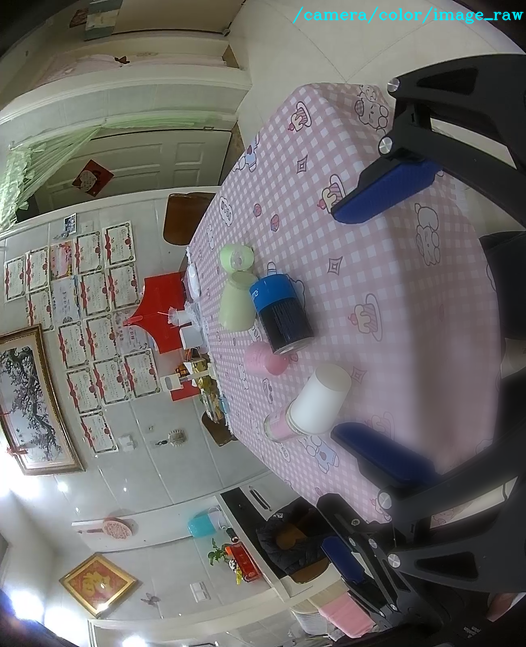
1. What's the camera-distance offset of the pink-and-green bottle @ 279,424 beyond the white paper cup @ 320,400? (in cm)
~9.5 centimeters.
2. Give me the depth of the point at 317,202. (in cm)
~29.8 centimeters.
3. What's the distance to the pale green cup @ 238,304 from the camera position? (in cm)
~47.8 centimeters.
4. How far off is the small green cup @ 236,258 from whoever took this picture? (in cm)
~47.8 centimeters.
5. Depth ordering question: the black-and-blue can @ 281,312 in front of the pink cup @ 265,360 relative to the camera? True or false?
True.
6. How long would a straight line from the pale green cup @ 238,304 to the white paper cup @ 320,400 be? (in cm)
~25.1 centimeters.
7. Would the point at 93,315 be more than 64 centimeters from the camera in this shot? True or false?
True.
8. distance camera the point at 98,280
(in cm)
~127.9 centimeters.
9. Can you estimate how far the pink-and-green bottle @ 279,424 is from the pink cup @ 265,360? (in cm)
~11.6 centimeters.
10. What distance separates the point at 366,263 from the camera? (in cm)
~25.9 centimeters.
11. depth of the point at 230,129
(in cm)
~187.7 centimeters.
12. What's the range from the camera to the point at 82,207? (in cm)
~121.2 centimeters.
